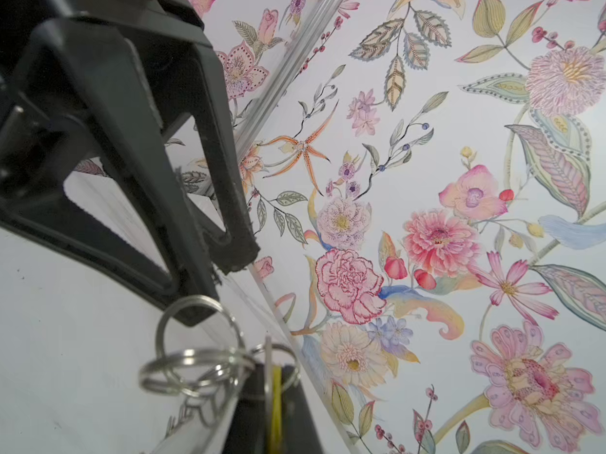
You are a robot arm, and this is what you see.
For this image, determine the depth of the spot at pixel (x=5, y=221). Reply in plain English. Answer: The spot at pixel (x=5, y=221) sits about 9.0 cm away.
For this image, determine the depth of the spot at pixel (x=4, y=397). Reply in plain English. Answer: The spot at pixel (x=4, y=397) sits about 32.6 cm away.
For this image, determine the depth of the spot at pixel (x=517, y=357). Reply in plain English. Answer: The spot at pixel (x=517, y=357) sits about 53.7 cm away.
